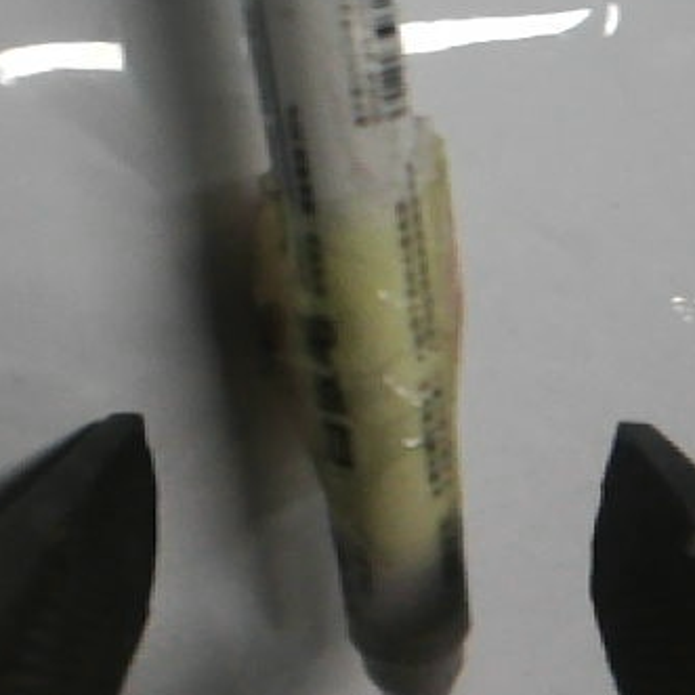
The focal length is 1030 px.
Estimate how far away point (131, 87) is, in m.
0.120
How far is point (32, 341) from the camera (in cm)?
11.9
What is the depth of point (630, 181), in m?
0.167
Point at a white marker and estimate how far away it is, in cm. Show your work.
Pixel: (357, 271)
Edge pixels: (263, 245), (451, 225)
Size in the image = sqrt((451 - 263)^2 + (245 - 225)^2) = 189 px
Actual size: about 2.2 cm
Distance from the camera = focal length * actual size / size in the image = 1030 * 2.2 / 189 = 12.0 cm
